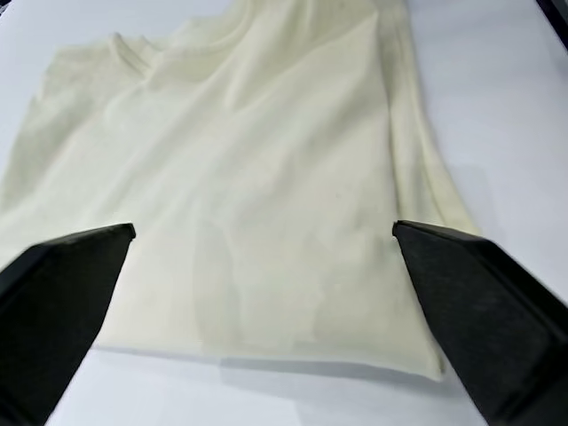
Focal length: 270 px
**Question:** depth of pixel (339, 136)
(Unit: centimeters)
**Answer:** Maybe 13.6 centimeters.

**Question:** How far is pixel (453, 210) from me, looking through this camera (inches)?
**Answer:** Roughly 4.4 inches.

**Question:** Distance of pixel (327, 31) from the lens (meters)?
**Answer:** About 0.173 meters from the camera.

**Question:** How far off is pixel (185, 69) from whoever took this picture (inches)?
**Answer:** It's roughly 8.3 inches from the lens.

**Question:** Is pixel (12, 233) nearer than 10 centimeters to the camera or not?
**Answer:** No.

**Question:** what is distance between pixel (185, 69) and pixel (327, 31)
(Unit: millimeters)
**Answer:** ~111 millimeters

